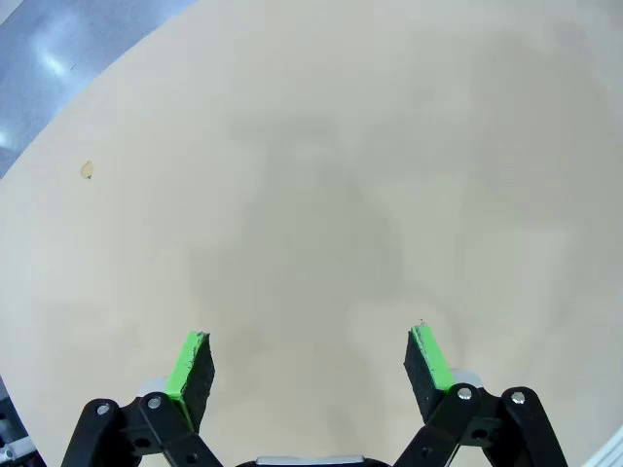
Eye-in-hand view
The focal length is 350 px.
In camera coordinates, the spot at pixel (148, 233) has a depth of 10.5 inches.
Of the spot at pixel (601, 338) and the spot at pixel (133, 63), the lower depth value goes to the spot at pixel (601, 338).
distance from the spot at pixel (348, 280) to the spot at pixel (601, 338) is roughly 9.0 inches
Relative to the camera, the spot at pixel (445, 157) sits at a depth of 9.8 inches.
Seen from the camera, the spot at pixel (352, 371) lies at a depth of 9.4 inches.
